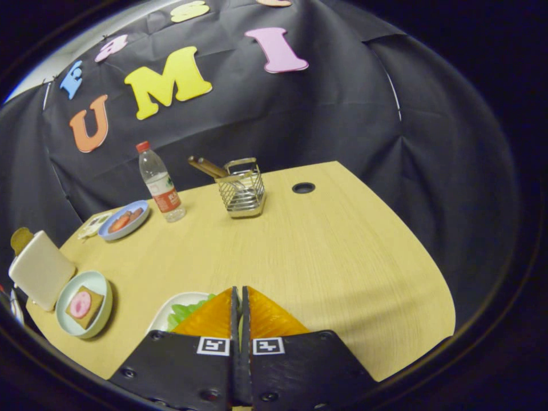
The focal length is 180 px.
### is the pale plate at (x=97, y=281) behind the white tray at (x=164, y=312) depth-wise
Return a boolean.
True

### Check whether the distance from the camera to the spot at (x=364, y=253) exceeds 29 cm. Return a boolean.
False

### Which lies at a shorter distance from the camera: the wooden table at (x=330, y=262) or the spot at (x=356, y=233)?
The wooden table at (x=330, y=262).

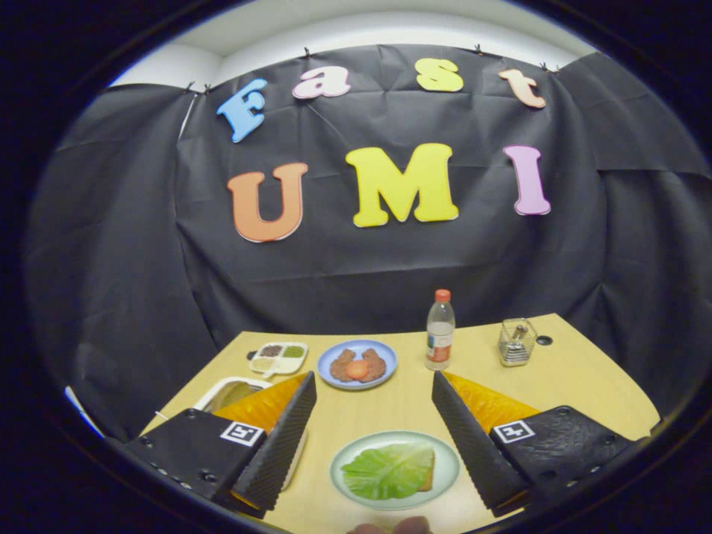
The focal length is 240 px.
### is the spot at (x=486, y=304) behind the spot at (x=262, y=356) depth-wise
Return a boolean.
True

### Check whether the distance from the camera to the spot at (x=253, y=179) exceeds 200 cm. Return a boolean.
False

